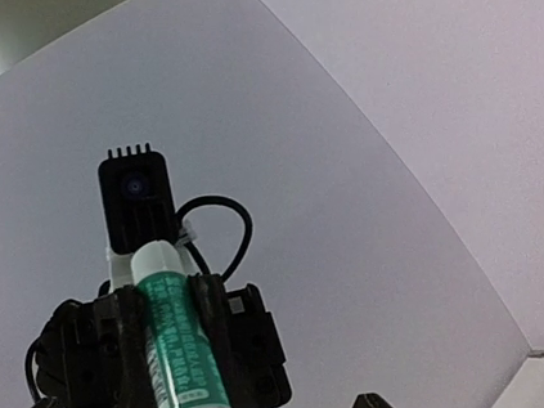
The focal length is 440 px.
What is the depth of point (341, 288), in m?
0.647
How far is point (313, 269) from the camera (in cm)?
65.1
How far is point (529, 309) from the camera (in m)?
0.626
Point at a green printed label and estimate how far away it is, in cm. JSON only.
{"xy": [185, 375], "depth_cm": 11.1}
